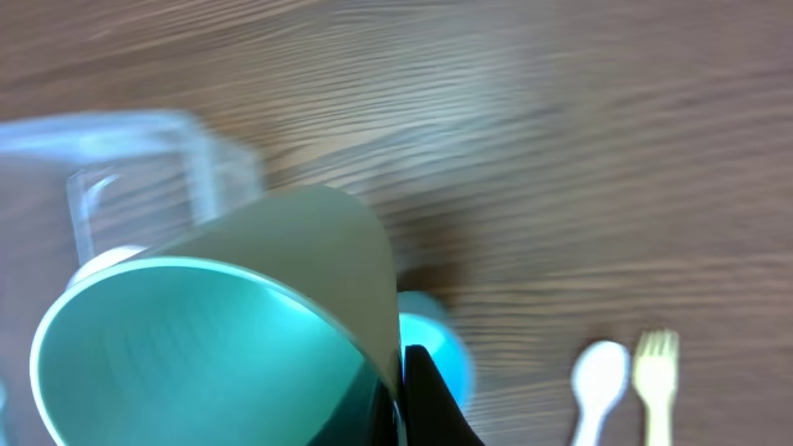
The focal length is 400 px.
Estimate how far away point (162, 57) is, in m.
0.31
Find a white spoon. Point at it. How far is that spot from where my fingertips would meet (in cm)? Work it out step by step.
Where the fingertips would meet: pixel (392, 369), depth ≈ 9.5 cm
White spoon: pixel (601, 369), depth ≈ 28.2 cm
Ahead = object depth − fingertip depth = 28.2 − 9.5 = 18.7 cm
Right of the fingertips ≈ 14.7 cm
Down from the fingertips ≈ 7.0 cm
Distance = √(ahead² + right² + down²) = √(18.7² + 14.7² + 7.0²) = 24.8 cm
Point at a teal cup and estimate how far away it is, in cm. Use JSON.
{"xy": [276, 354], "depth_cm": 13.9}
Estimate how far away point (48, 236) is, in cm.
33.4
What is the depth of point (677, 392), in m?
0.29
